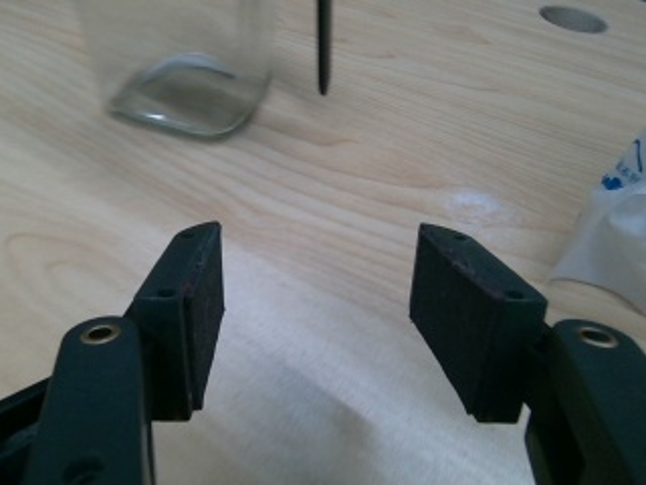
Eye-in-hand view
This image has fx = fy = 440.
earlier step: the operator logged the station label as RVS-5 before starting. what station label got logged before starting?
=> the station label logged was RVS-5.
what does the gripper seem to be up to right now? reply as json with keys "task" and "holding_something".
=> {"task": "unclear, the open gripper is hovering over the table", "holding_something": false}
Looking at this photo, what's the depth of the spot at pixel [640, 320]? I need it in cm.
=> 16.5 cm
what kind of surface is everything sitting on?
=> it's a light wood-grain tabletop.
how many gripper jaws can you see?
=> there are two gripper jaws in view.
